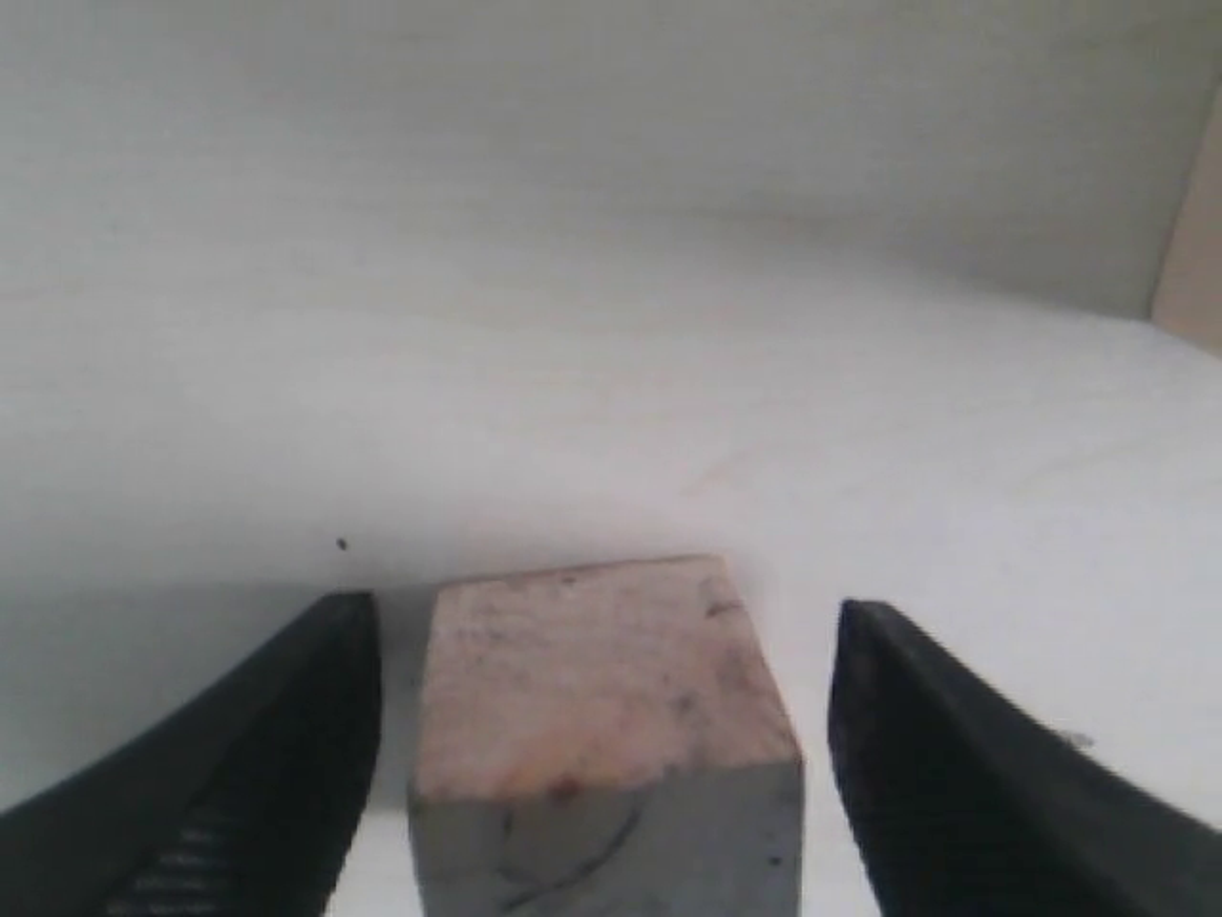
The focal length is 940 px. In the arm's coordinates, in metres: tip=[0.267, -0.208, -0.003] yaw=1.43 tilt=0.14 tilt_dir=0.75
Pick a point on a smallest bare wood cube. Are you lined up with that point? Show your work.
Smallest bare wood cube: pixel (608, 763)
Going straight down, the gripper lands at: (620, 667)
Error right in the image ~ -0.004 m
Error up in the image ~ 0.009 m (as if seen from straight overhead; perspective puts the point's pixel below the landing spot)
Image right, in the arm's axes = (cos(yaw), sin(yaw)) = (cos(1.43), sin(1.43)) = (0.140, 0.990)
Image up, in the arm's axes = (-sin(yaw), cos(yaw)) = (-0.990, 0.140)
Move = error right * image right + error up * image up = -0.004 * (0.140, 0.990) + 0.009 * (-0.990, 0.140) = (-0.009, -0.003) m
Target = tip + move = (0.267, -0.208) + (-0.009, -0.003) = (0.258, -0.211) m
Distance to move = sqrt((-0.009)**2 + (-0.003)**2) = 0.009 m
Lined up (within 0.02 m)? 0.009 < 0.02, so yes
